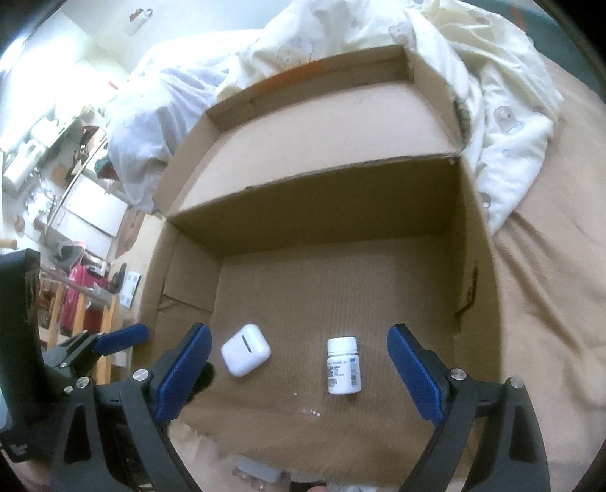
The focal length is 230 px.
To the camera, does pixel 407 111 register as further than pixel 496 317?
Yes

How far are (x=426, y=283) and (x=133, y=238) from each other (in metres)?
2.273

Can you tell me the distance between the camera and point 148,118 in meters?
0.342

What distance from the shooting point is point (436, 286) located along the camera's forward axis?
7.15 inches

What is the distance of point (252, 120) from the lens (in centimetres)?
27.3

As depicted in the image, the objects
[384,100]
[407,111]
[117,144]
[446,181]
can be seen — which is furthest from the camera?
[117,144]

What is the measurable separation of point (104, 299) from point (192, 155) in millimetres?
1525

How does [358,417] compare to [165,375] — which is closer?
[165,375]

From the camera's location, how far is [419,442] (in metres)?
0.130

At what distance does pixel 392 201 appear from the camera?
16.3cm

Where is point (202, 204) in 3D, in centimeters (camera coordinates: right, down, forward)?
(-9.3, -5.4, 19.9)

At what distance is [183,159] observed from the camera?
0.250 m

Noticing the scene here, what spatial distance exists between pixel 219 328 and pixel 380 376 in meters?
0.190

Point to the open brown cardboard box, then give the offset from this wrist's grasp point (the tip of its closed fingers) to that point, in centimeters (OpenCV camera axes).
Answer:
[470, 227], offset (10.3, -5.8, -1.4)

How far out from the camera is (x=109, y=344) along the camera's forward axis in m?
0.138

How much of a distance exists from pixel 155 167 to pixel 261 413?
0.512 meters

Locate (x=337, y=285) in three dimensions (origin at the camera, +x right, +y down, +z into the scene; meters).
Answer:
(0.035, 0.022, 0.224)

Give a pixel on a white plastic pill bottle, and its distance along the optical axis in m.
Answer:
[343,365], 0.170 m

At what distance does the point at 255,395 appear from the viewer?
0.689ft

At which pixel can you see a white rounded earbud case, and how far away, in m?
(245, 355), 0.216 m
